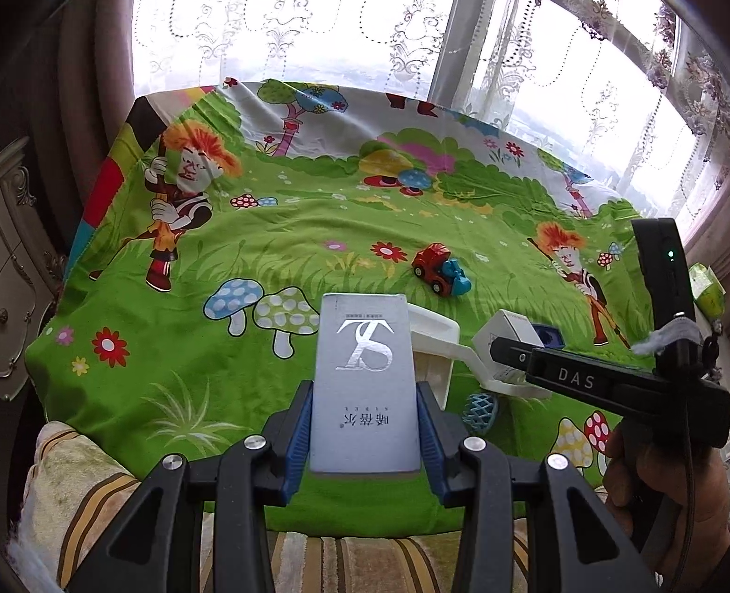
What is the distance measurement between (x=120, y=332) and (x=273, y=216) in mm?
216

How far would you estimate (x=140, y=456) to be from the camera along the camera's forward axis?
122 mm

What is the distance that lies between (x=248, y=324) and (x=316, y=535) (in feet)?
0.53

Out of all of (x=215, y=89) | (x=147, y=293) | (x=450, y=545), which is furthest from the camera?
(x=215, y=89)

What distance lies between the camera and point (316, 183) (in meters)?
0.40

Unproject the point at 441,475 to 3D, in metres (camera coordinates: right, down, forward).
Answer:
(0.022, 0.050, 0.068)

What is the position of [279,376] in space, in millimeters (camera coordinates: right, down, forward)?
(-61, 57, 196)

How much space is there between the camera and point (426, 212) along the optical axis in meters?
0.40

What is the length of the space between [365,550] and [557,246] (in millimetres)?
512

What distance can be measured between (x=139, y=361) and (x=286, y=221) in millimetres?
225

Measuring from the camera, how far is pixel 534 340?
19.8cm

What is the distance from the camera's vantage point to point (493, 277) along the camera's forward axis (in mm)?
324

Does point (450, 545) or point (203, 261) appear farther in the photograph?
point (203, 261)

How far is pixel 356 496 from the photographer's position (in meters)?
0.15

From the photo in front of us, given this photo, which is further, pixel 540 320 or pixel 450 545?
pixel 540 320

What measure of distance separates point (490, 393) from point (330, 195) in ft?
1.05

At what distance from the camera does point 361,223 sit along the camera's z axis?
342mm

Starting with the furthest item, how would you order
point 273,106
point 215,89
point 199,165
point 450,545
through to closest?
point 273,106, point 215,89, point 199,165, point 450,545

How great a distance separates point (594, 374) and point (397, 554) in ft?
0.44

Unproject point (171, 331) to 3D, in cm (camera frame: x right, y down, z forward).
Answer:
(-15.3, 2.6, 19.0)

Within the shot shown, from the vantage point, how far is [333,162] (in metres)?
0.43

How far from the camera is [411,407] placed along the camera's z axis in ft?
0.34

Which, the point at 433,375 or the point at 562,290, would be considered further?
the point at 562,290
